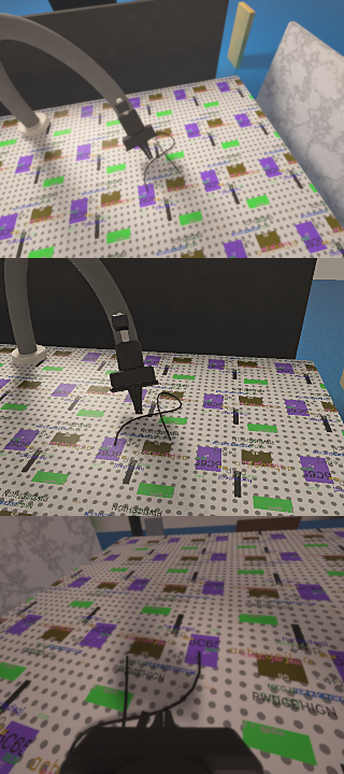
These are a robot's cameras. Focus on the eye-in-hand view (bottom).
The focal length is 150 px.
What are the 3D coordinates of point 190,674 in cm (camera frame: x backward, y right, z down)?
(-18.8, 2.3, 3.6)

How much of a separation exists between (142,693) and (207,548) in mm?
491

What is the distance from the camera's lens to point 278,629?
0.23 metres

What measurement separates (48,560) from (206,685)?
2.215ft

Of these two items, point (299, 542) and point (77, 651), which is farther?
point (299, 542)

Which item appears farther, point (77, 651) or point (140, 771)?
point (77, 651)

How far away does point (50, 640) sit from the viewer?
0.826ft

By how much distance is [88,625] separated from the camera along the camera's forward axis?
0.27 m

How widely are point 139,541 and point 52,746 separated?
27.05 inches

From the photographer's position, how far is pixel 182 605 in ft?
0.94

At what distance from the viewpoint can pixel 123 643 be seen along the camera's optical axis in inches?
9.14

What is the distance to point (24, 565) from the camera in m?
0.46

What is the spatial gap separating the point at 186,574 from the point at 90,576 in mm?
261

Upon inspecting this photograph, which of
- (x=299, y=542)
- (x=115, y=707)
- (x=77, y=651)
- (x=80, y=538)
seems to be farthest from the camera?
(x=80, y=538)

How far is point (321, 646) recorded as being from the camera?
20.0 cm

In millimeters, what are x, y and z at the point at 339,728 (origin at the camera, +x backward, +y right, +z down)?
(-139, 150, 74)

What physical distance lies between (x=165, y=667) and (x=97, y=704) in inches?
3.48

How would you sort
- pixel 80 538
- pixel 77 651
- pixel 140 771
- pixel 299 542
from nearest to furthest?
pixel 140 771 < pixel 77 651 < pixel 299 542 < pixel 80 538

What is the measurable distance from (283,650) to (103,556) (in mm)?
586

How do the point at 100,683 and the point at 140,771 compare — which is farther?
the point at 100,683

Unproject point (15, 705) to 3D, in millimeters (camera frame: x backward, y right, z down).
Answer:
(-178, -186, 73)

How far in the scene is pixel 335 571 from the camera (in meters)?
0.32

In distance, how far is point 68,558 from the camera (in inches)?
23.36
